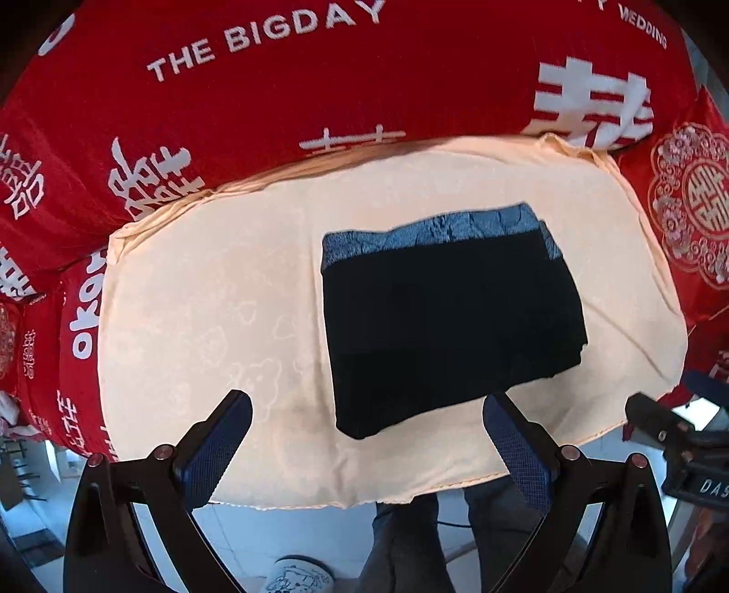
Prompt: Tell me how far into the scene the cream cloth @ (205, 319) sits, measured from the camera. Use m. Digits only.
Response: 0.350

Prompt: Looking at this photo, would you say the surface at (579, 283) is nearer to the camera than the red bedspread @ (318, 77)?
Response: nope

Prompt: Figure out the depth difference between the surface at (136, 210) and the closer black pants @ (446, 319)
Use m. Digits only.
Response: 0.104

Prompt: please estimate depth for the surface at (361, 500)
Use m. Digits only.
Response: 0.316

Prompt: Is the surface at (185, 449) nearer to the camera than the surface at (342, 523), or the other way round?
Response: surface at (185, 449)

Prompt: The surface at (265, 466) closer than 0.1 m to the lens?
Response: nope

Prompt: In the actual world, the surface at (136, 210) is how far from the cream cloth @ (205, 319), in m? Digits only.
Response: 0.259

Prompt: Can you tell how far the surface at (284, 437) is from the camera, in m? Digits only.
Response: 0.315

